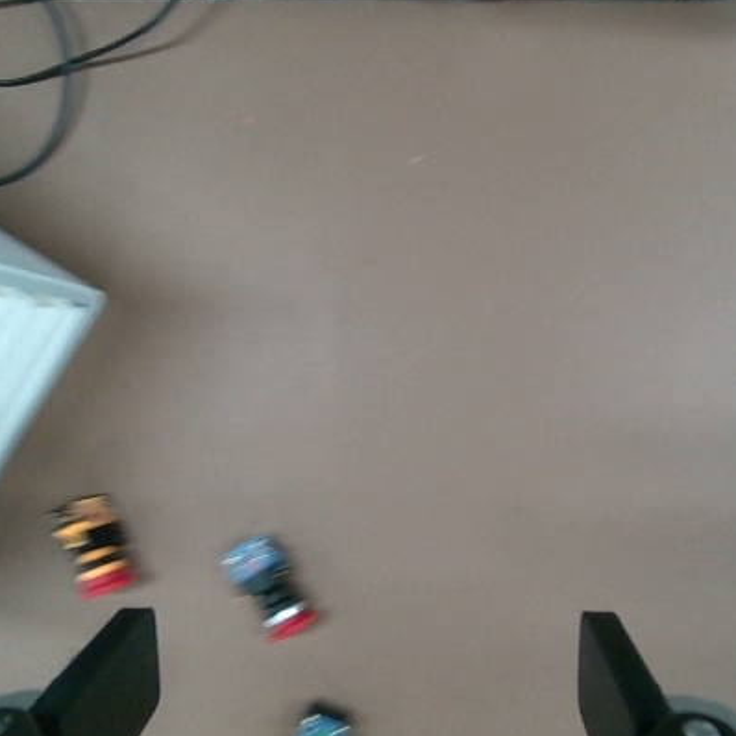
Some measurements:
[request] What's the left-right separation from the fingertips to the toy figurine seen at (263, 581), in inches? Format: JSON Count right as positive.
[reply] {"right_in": -4}
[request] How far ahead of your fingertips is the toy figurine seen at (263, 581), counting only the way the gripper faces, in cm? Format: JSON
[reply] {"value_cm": 37}
